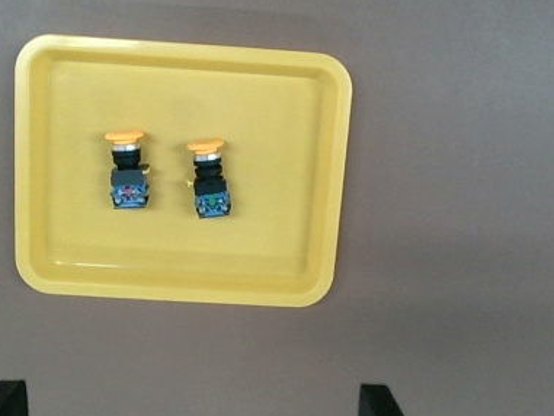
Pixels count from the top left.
1. Depth estimate for the tray located at (60,207), please. Give it in millimetres. Digits only.
589
2. Is the point at (319,413) less than 1000 mm out from the lens? Reply YES or NO.
YES
3. Camera-to-point at (117,79) range? Give it in millimetres. Digits only.
569
4. Find the depth of the point at (93,413). Give it in millimetres. Digits only.
639
5. How much distance separates the camera from the point at (489,360)? Give it in millimetres. Digits only.
670
6. Estimate depth: the point at (537,2). Give it in millimetres. Digits only.
593
